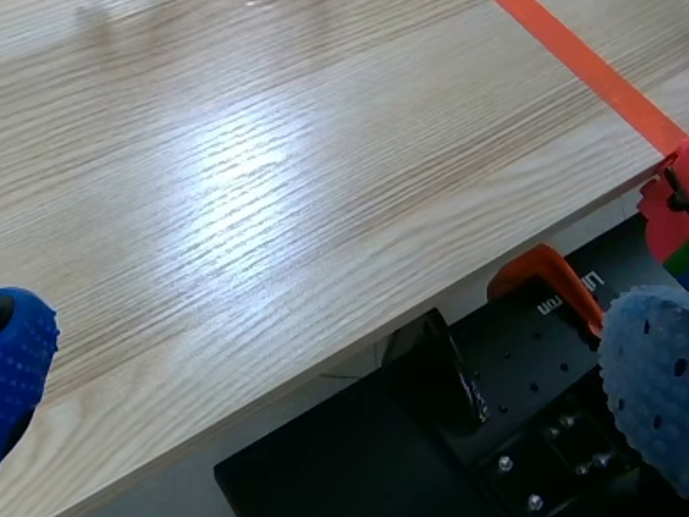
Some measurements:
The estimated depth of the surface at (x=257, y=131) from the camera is 31.0 cm.
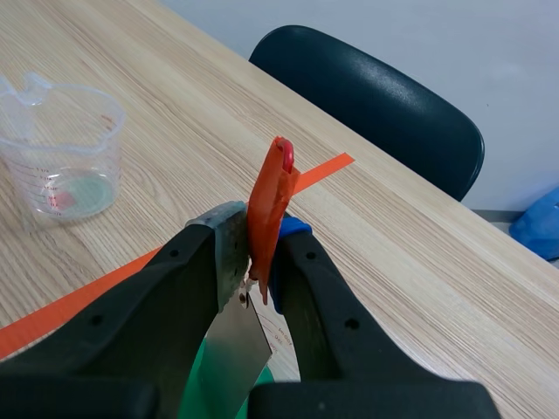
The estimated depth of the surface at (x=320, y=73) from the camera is 58.6 cm.
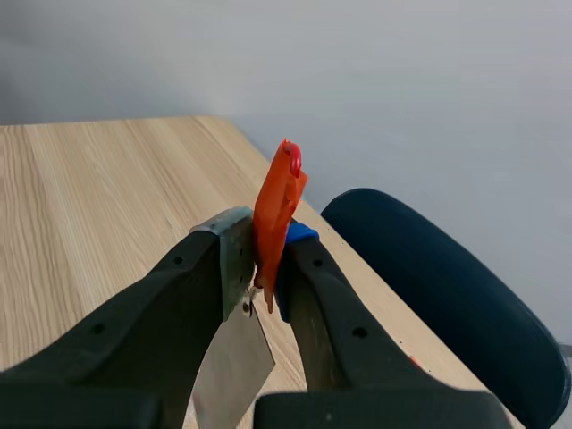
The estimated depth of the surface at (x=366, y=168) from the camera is 92.0 cm.
